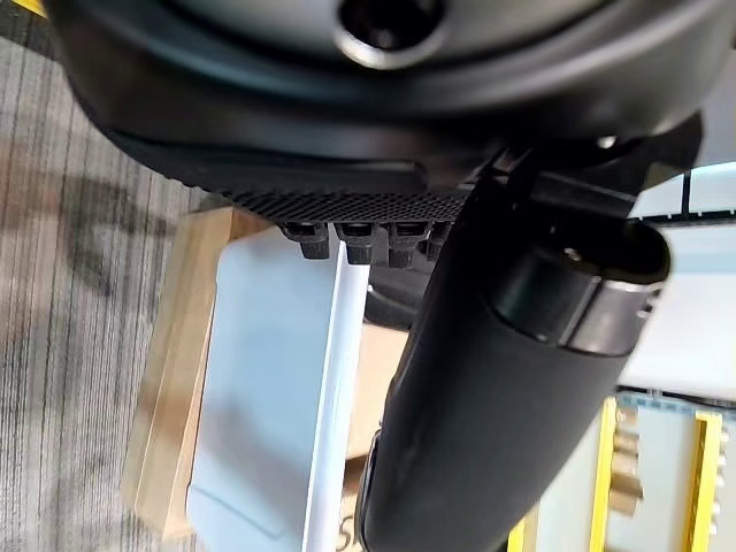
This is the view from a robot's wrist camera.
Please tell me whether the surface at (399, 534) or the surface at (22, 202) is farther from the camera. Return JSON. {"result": "surface at (22, 202)"}
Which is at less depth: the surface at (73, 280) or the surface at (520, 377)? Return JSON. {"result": "surface at (520, 377)"}
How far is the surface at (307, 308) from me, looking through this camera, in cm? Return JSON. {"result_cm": 38.2}
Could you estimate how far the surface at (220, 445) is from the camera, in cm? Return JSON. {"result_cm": 45.3}
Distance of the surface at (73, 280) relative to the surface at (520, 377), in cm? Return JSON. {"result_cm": 66.6}
